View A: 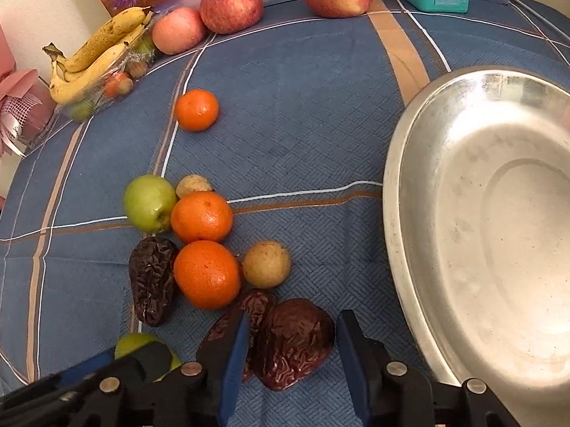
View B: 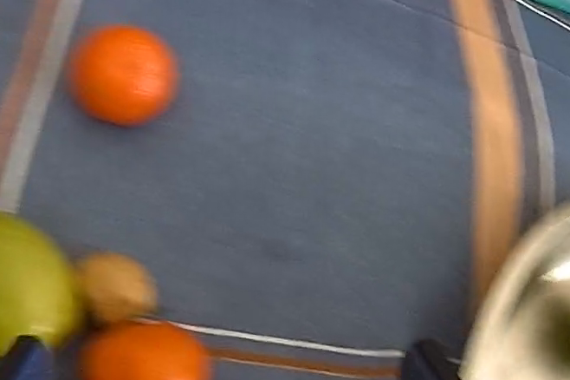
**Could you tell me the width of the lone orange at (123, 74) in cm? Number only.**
4.0

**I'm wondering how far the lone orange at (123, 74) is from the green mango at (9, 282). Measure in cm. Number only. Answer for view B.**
7.9

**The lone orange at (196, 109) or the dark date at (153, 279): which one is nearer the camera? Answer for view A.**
dark date

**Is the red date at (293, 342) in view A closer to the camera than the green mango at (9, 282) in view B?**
yes

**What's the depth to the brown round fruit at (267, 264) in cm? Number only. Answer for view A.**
13.1

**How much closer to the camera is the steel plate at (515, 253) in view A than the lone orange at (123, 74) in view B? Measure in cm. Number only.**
6.1

